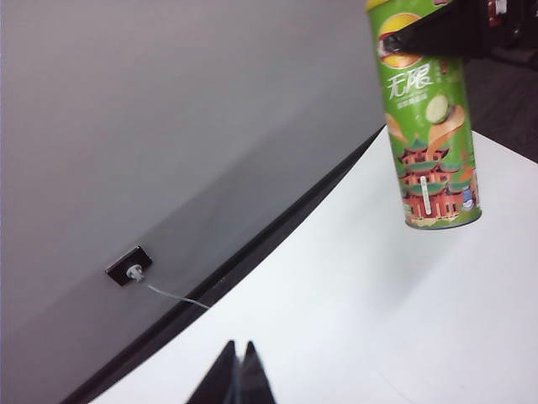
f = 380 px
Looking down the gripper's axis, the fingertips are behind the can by 26.0 centimeters.
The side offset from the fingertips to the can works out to 12.8 centimeters to the right.
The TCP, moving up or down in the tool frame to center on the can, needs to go 0.9 centimeters up.
